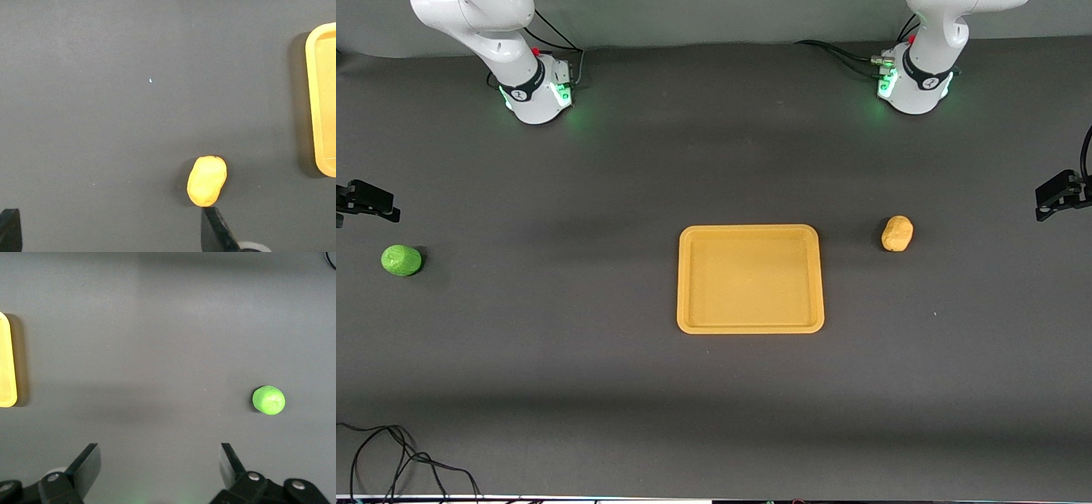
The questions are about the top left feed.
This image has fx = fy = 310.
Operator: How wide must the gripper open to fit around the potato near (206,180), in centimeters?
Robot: 5.9 cm
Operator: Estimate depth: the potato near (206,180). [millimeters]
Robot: 533 mm
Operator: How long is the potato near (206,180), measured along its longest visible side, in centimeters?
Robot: 9.1 cm
